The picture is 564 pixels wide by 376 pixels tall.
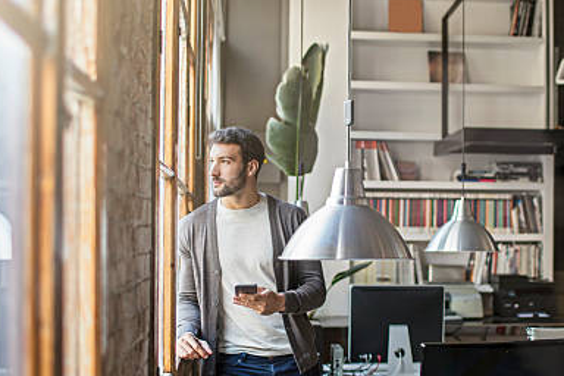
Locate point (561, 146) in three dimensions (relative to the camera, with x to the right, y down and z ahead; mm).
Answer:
(2032, -307, 5328)

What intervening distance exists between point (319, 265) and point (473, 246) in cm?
116

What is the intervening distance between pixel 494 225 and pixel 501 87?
1072 mm

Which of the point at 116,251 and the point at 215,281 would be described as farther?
the point at 215,281

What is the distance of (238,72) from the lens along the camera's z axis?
6.31 meters

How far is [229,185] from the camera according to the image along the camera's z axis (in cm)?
300

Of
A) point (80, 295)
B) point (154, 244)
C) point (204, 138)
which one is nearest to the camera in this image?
point (80, 295)

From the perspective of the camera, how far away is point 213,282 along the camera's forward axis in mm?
2967

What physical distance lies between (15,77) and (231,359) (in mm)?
2083

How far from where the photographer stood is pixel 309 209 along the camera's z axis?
5.55m

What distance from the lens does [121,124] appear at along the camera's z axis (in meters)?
1.47

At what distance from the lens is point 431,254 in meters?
5.82

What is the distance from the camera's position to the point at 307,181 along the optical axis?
5672 millimetres

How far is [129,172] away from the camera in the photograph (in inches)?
61.4

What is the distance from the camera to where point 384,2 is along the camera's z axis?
19.5 feet

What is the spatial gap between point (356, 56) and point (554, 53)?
5.12 ft

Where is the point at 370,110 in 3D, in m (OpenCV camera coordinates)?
(0.71, -0.62, 5.98)

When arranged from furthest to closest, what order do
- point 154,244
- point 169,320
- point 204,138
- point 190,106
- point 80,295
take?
point 204,138 > point 190,106 > point 169,320 > point 154,244 > point 80,295

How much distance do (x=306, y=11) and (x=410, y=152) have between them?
1362mm

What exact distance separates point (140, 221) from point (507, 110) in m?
4.81

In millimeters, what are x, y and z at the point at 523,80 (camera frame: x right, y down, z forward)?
(1949, -873, 5965)

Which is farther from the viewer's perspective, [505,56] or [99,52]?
[505,56]

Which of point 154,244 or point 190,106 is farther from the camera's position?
point 190,106
